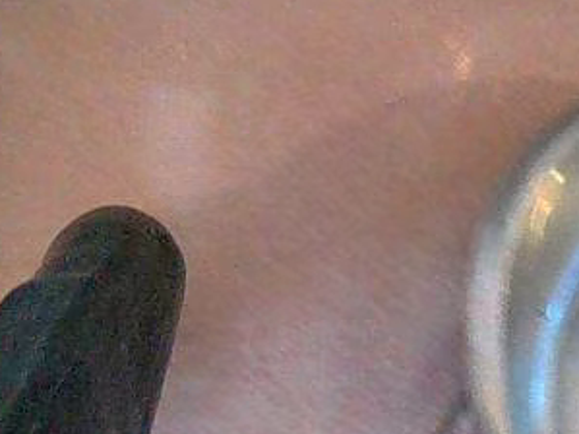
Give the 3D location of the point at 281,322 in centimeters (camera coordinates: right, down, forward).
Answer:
(-0.1, 2.1, 15.3)

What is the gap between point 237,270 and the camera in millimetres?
161

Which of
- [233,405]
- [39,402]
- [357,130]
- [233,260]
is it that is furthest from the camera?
[357,130]

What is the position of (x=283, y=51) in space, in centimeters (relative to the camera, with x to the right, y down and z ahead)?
(-0.1, -4.5, 21.2)

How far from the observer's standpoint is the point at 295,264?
163mm

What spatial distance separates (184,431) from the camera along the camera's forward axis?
137 millimetres

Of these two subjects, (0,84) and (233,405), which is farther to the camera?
(0,84)

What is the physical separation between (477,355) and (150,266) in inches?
3.06

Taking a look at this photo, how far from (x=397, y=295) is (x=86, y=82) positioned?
3.75 inches

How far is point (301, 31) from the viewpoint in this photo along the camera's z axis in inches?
8.64

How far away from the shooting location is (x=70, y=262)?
0.289ft

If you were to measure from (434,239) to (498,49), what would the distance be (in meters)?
0.08

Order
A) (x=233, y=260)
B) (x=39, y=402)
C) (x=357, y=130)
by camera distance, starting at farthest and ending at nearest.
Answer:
(x=357, y=130), (x=233, y=260), (x=39, y=402)

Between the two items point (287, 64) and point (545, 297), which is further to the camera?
point (287, 64)

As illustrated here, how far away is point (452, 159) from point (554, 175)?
0.03 metres

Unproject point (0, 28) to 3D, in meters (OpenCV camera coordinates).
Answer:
(-0.073, -0.048, 0.209)

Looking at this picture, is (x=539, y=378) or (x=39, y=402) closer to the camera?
(x=39, y=402)

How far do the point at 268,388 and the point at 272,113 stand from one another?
7.7cm

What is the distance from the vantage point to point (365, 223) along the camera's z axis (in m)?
0.17

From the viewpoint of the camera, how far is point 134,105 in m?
0.19

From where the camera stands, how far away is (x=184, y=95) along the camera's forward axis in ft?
0.65

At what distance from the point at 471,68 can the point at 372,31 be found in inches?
1.19

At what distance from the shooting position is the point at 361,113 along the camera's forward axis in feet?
0.65
